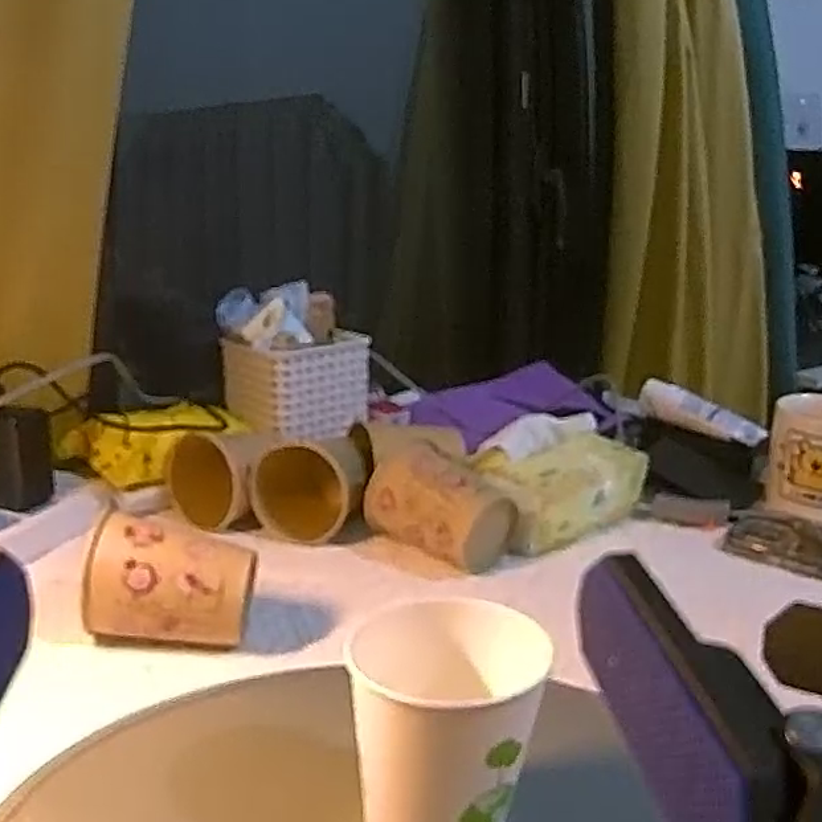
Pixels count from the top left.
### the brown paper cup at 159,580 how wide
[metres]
Approximately 0.086 m.

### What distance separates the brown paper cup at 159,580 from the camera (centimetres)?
Approximately 39.5 cm.

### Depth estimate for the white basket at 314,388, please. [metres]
Approximately 0.658 m.

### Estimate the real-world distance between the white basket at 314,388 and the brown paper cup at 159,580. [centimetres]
Approximately 28.9 cm.

